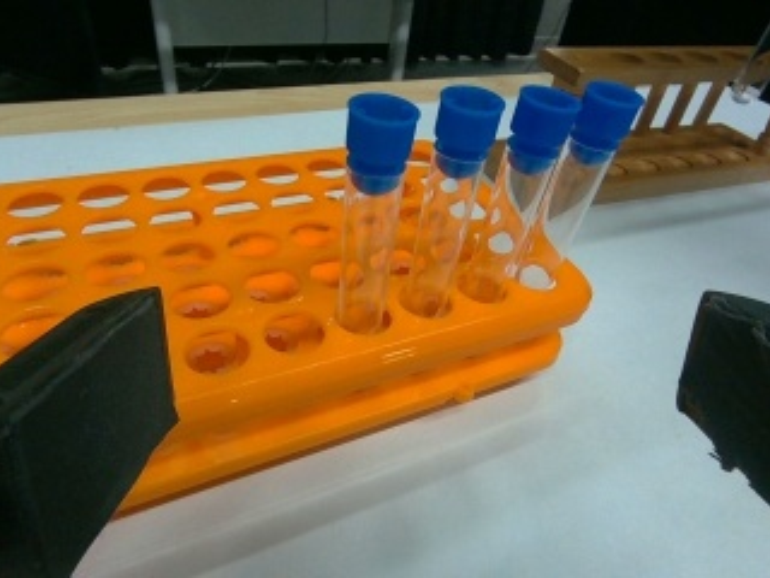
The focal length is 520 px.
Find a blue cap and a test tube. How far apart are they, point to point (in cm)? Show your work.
Blue cap: pixel (383, 114), depth ~ 11.8 cm
Test tube: pixel (470, 114), depth ~ 12.3 cm
Offset across the image ~ 2.1 cm
Depth offset = 12.3 - 11.8 = 0.5 cm
Distance = sqrt(offset across the image**2 + depth offset**2) = sqrt(2.1**2 + 0.5**2) = 2.2 cm
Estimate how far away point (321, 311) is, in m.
0.163
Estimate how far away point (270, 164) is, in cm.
22.7
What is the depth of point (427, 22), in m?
2.262
